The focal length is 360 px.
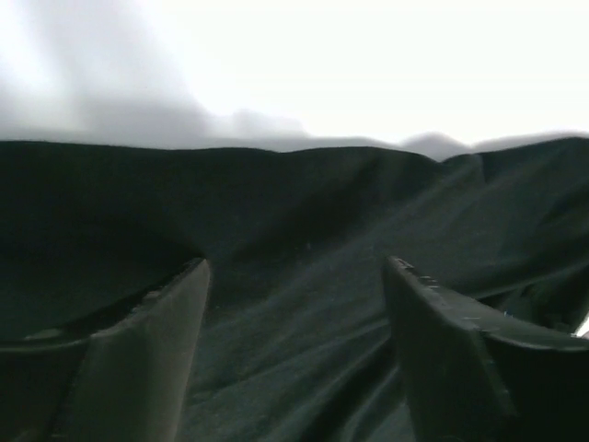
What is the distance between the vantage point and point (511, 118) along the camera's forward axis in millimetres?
221

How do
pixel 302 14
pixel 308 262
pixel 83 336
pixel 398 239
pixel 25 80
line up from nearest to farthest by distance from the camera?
pixel 83 336
pixel 25 80
pixel 302 14
pixel 308 262
pixel 398 239

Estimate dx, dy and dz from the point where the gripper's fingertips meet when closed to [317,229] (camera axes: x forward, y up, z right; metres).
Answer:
(0.031, 0.012, 0.011)

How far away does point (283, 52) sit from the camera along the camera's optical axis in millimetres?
137

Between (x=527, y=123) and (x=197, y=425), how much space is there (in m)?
0.271

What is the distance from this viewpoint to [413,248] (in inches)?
8.91

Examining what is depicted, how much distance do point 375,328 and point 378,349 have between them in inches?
0.87

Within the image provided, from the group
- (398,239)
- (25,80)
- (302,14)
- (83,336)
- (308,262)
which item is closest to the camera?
(83,336)

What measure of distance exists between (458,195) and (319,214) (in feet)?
0.332

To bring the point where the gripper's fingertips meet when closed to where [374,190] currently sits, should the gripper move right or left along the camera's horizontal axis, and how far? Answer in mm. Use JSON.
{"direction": "right", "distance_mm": 41}

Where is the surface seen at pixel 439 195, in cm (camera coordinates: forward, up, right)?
(21.3, 1.4, 8.4)

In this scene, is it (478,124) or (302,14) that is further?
(478,124)

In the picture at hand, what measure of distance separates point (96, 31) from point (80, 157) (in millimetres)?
38

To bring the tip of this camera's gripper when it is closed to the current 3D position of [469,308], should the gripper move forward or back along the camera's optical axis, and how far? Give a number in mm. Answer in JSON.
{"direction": "back", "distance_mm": 58}

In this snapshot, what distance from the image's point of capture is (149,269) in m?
0.147

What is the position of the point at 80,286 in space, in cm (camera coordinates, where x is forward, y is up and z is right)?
(13.3, -2.5, -8.1)

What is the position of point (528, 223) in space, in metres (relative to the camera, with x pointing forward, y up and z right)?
(0.281, -0.004, 0.181)

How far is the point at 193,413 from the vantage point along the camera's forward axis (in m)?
0.188

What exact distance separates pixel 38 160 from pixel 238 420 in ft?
0.577

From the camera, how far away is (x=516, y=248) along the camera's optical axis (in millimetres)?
285

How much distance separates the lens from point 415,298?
107 millimetres

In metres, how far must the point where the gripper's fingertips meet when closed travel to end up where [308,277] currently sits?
0.043

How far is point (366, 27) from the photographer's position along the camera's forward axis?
5.80 inches

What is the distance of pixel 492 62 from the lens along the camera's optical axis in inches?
7.51

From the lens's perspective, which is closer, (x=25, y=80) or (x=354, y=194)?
(x=25, y=80)

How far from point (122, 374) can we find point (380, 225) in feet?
0.498

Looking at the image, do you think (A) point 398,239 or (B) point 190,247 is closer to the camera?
(B) point 190,247
